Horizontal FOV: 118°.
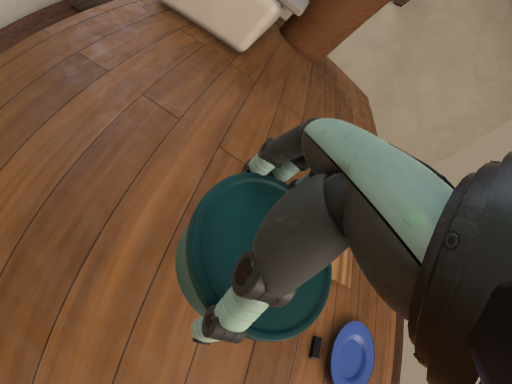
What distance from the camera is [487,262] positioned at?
0.026 metres

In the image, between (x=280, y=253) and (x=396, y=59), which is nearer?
(x=280, y=253)

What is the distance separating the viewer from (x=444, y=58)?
2.010m

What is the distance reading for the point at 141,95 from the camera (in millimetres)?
451

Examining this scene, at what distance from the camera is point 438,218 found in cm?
4.6

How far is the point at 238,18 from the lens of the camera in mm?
640

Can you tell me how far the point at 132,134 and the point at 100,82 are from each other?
14.8 centimetres

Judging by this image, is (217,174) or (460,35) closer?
(217,174)

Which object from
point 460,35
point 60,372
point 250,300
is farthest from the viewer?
point 460,35

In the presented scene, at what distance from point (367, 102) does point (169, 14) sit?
4.467ft

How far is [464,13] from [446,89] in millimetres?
1021

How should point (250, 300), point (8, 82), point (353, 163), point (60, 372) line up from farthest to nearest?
point (8, 82)
point (60, 372)
point (250, 300)
point (353, 163)

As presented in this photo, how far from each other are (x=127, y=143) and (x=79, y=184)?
0.382 feet

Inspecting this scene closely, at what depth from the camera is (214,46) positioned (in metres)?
0.691

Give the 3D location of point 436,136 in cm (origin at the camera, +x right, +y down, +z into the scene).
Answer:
(253.8, -78.1, 279.6)

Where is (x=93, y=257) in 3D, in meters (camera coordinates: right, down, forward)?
(-0.227, 0.092, 0.288)

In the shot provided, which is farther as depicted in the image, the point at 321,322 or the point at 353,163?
the point at 321,322

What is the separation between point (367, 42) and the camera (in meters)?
2.233

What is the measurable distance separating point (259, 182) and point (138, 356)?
0.298 m

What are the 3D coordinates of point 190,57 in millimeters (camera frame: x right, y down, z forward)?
(-179, -369, 597)

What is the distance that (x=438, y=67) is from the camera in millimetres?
2122

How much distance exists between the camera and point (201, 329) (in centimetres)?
11.0

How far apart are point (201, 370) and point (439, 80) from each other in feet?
11.233
